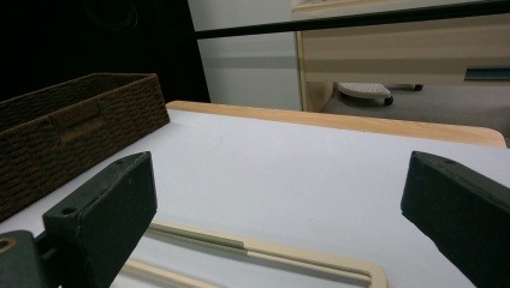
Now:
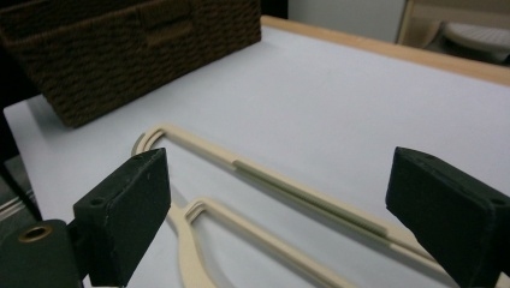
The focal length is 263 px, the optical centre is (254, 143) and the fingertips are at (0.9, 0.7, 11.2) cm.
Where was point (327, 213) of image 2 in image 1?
[201, 241]
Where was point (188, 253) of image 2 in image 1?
out of view
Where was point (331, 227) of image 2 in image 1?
[206, 252]
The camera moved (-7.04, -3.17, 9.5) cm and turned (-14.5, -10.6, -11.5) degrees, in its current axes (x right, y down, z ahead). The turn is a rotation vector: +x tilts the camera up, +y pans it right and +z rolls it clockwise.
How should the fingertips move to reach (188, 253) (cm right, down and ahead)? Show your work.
Match in image 1: out of view, so can't triangulate
Depth by eye ≈ 21.2 cm
Right of the camera = (x - centre x) * depth / focal length = (188 - 254) * 21.2 / 263 = -5.3 cm
Down from the camera = (y - centre y) * depth / focal length = (253 - 143) * 21.2 / 263 = 8.9 cm
Offset = (right, down, depth) - fingertips = (-5.3, 8.9, 21.2) - (0.9, 0.7, 11.2) = (-6.2, 8.2, 10.0) cm
Would the fingertips close on that exact spot? no
